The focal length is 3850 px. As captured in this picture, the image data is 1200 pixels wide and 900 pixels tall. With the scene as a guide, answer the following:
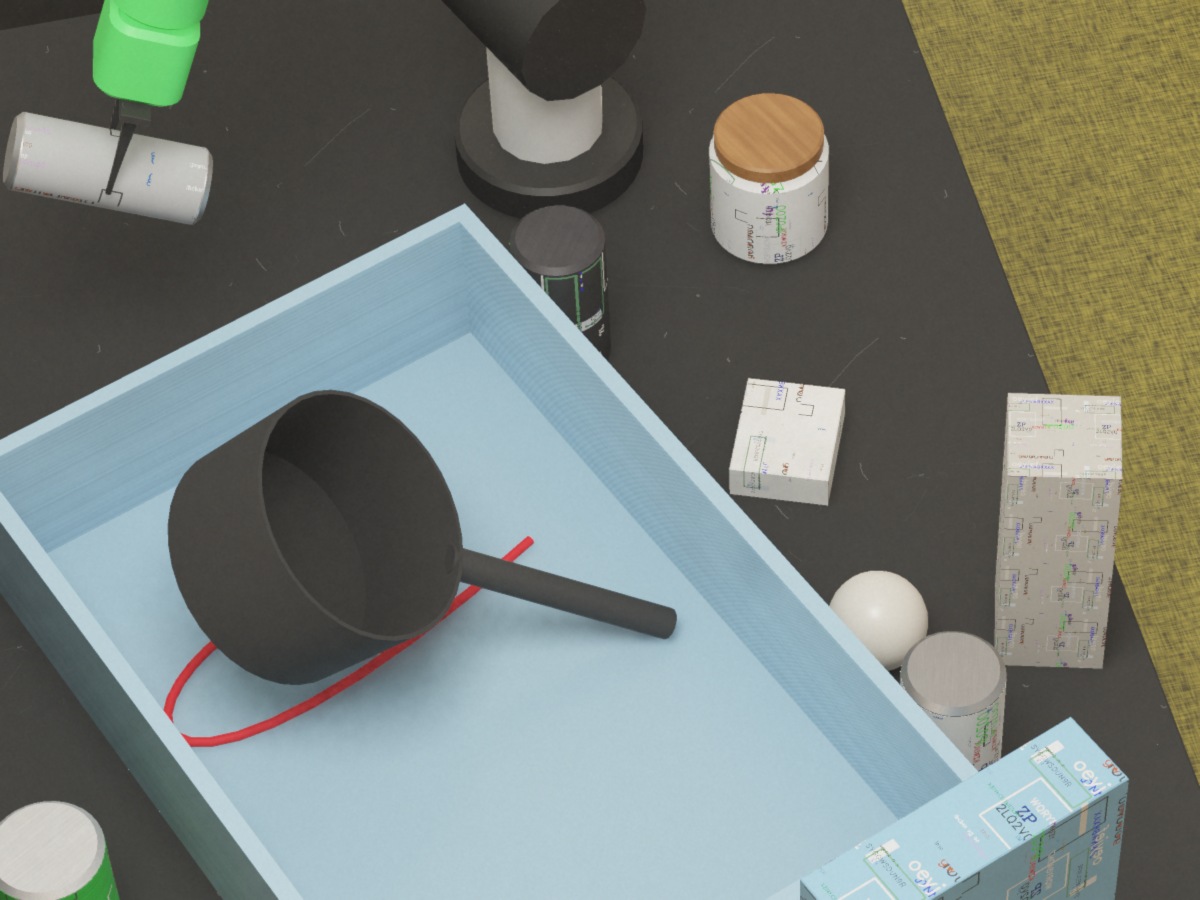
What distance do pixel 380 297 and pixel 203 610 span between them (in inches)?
13.22

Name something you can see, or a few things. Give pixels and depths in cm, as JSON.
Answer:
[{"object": "can", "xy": [89, 163], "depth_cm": 257.4}]

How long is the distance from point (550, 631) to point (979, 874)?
1.805 ft

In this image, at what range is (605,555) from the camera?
263.2 cm

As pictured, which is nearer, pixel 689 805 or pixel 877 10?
pixel 689 805

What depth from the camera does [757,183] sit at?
273.6cm

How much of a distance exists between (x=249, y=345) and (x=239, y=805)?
326 mm

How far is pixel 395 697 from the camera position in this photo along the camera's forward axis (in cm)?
256.3

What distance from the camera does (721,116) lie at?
9.050 ft

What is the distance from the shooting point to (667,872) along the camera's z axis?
2.467m

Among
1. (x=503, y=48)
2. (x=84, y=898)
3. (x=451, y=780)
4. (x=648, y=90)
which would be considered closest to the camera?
(x=84, y=898)

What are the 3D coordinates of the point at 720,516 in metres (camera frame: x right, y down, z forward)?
(0.078, 0.043, 2.507)

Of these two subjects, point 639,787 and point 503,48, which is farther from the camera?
point 503,48

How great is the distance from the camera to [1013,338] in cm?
274.6

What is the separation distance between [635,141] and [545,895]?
639mm

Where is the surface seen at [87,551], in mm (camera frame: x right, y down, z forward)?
(-353, 70, 2652)

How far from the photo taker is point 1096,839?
2.169 m

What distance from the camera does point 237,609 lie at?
7.933 feet
